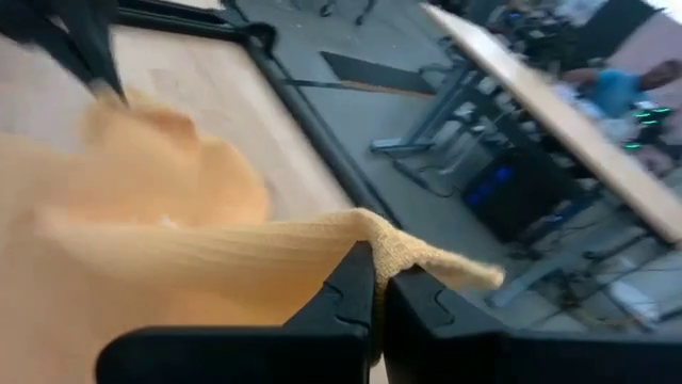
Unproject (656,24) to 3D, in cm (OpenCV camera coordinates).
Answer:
(236.3, -128.7, 259.1)

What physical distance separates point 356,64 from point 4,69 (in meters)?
3.030

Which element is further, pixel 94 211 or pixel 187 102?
pixel 187 102

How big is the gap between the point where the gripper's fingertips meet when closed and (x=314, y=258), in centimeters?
2.2

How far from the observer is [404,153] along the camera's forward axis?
8.488 feet

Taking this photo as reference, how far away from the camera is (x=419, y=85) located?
3625 millimetres

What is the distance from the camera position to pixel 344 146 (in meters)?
2.278

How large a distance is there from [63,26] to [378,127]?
2.512m

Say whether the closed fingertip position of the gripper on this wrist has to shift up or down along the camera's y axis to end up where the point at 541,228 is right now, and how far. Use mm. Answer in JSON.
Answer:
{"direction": "down", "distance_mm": 224}

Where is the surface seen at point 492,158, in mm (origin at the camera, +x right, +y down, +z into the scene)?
(1105, -270, 2551)

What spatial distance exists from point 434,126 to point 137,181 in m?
2.652

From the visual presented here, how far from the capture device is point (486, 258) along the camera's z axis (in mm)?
2260

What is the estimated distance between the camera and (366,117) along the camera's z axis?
2665 mm

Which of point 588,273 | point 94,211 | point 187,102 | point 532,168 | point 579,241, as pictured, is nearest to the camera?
point 94,211

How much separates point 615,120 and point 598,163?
1.047 meters

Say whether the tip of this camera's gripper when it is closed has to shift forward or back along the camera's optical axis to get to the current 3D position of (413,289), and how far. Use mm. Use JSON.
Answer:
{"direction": "back", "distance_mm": 36}

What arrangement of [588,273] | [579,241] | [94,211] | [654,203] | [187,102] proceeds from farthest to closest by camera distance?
[588,273] → [579,241] → [654,203] → [187,102] → [94,211]

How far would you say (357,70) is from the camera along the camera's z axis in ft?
10.228

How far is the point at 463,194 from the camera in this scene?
2.607 m

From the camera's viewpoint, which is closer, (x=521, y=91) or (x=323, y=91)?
(x=521, y=91)

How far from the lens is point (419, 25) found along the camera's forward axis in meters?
5.125

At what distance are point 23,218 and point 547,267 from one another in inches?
92.78

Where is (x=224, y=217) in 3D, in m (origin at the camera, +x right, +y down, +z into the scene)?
(-0.127, 0.024, 0.370)

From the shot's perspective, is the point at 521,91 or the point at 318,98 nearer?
the point at 521,91

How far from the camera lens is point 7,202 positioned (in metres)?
0.312

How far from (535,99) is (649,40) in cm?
169.6

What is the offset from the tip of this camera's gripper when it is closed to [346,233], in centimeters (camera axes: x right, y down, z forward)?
(-0.9, -0.6, 0.1)
